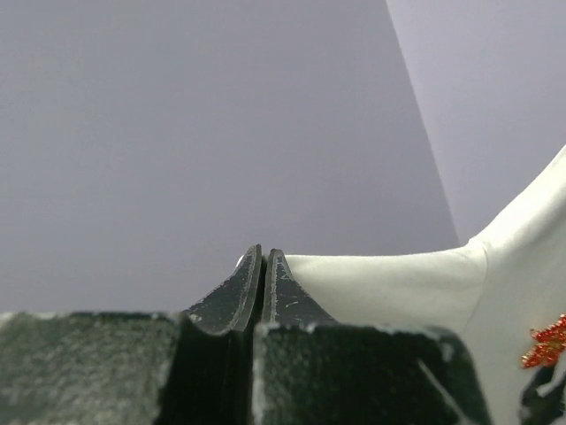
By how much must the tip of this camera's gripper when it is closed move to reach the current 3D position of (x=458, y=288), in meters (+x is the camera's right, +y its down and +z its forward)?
(0.106, 0.024, 0.044)

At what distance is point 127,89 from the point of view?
683mm

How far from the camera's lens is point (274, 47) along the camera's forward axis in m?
0.793

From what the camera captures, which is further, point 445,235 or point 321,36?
point 445,235

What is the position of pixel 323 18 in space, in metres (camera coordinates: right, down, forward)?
(0.101, -0.478, 0.836)

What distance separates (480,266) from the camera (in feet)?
0.658

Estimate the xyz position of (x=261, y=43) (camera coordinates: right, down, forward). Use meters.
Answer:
(-0.046, -0.386, 0.779)

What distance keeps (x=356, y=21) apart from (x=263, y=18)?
0.254 m

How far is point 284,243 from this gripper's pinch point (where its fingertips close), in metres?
0.673

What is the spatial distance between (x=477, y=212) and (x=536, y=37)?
1.578ft

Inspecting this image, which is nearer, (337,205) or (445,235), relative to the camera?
(337,205)

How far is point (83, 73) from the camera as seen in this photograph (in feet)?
2.143

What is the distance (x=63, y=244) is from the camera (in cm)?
66.2

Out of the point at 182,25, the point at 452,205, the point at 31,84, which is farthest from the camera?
the point at 452,205

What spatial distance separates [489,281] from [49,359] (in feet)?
0.730

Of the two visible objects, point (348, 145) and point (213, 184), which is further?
point (348, 145)

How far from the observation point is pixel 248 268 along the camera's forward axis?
11.5cm

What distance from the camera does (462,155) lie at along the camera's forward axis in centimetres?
94.0

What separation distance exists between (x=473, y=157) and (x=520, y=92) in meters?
0.204

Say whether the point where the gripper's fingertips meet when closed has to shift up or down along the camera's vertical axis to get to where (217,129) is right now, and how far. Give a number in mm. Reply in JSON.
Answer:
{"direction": "up", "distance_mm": 203}

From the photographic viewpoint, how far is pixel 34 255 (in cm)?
64.5

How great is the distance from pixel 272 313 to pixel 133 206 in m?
0.695

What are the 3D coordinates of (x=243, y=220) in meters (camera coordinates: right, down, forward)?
(-0.086, 0.012, 0.781)

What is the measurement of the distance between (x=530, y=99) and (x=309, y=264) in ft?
2.724

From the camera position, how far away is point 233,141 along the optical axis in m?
0.771

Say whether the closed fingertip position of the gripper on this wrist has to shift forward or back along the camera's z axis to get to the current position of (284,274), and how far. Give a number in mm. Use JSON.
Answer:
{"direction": "back", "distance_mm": 38}

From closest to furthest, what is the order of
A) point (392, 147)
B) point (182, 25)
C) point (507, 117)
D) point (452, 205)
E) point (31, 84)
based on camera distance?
point (31, 84) → point (182, 25) → point (507, 117) → point (392, 147) → point (452, 205)
